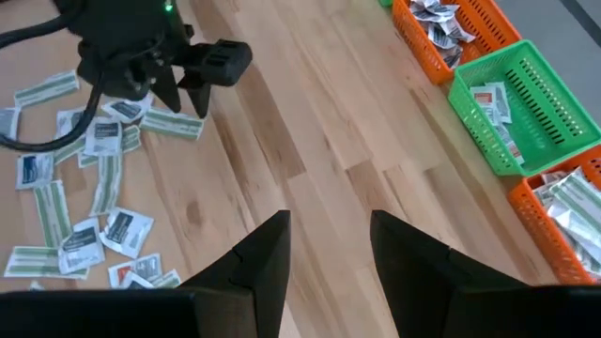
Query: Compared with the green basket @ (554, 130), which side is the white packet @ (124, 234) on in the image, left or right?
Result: left
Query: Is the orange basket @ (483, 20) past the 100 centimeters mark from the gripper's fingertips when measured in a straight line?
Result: no
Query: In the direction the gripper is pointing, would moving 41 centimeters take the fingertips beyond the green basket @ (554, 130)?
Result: yes
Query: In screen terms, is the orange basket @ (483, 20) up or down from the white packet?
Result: up
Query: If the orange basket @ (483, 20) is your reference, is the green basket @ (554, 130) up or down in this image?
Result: down
